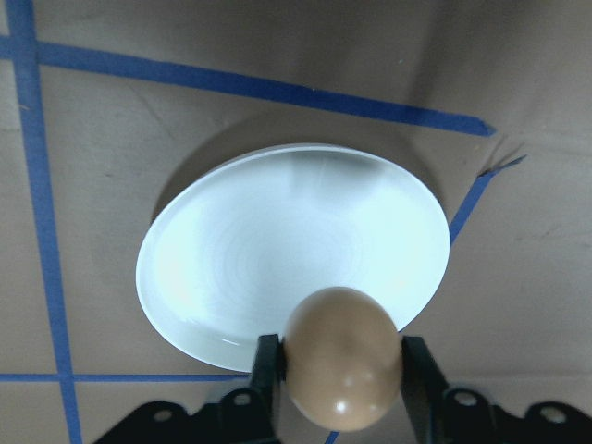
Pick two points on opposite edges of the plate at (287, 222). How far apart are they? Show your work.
True size ~ 17.9 cm
Edge pixels: (138, 292), (440, 209)
Size in the image = sqrt((440 - 138)**2 + (292 - 209)**2) = 313 px
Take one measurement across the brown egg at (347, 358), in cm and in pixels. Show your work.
True size ~ 3.6 cm
Edge pixels: (286, 358), (401, 358)
Size in the image = 401 - 286 = 115 px
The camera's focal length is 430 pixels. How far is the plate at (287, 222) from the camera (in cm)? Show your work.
Distance = focal length * true size / size in the image = 430 * 17.9 / 313 = 24.6 cm
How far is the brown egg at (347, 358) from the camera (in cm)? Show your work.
Distance = focal length * true size / size in the image = 430 * 3.6 / 115 = 13.5 cm
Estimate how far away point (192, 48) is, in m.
0.185
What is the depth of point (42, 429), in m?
0.345
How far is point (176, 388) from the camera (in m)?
0.337
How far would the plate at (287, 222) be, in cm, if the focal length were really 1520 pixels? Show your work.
Distance = focal length * true size / size in the image = 1520 * 17.9 / 313 = 86.9 cm
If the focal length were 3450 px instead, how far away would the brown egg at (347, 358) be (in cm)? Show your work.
Distance = focal length * true size / size in the image = 3450 * 3.6 / 115 = 108.0 cm
